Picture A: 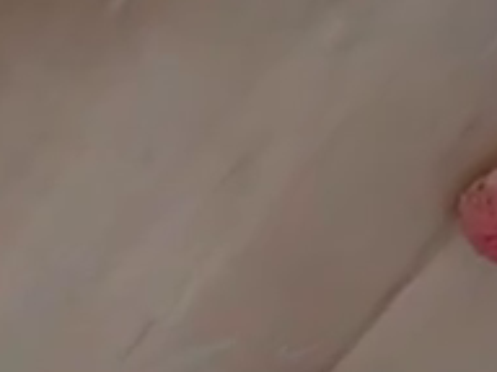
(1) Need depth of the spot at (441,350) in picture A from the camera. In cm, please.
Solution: 23.3
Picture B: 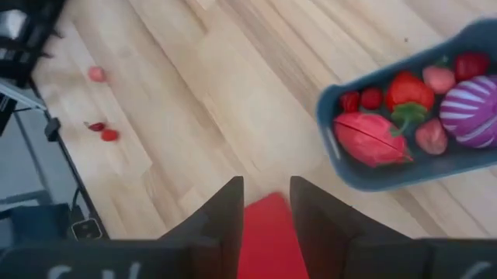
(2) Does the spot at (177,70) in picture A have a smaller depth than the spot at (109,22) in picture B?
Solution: Yes.
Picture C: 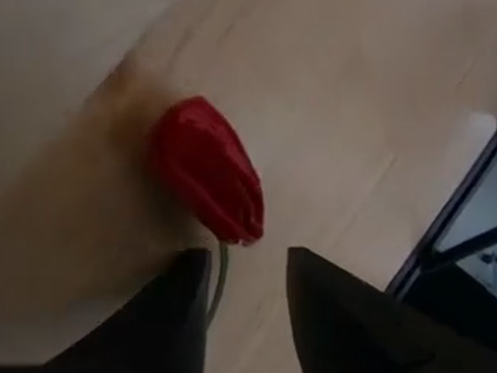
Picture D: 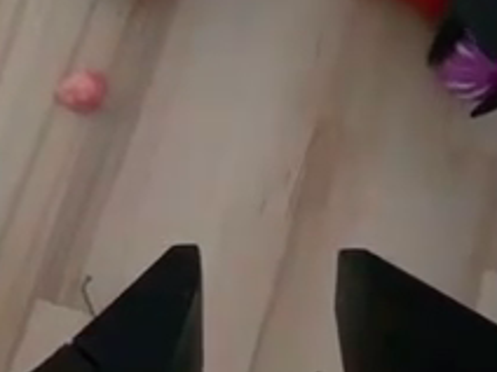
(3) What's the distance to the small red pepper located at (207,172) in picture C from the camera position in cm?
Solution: 8.3
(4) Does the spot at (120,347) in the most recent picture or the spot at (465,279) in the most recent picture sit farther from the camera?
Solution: spot at (465,279) in the most recent picture
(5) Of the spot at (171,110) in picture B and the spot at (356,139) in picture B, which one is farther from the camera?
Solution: spot at (171,110) in picture B
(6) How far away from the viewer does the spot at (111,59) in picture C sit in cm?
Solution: 6.9
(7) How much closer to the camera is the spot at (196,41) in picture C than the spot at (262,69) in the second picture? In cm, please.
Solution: 24.9
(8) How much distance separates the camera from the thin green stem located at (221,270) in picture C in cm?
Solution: 10.5
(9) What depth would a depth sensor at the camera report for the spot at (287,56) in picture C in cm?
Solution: 9.2
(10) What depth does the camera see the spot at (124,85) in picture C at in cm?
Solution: 7.2
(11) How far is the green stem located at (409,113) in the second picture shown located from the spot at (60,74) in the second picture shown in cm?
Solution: 65.3
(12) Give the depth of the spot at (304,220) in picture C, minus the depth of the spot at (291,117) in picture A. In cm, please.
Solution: -7.9
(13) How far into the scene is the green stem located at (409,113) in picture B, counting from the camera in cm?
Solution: 22.4
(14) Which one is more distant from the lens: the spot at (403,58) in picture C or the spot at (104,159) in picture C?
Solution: spot at (403,58) in picture C
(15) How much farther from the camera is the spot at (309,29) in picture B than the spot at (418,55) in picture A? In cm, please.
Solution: 9.9
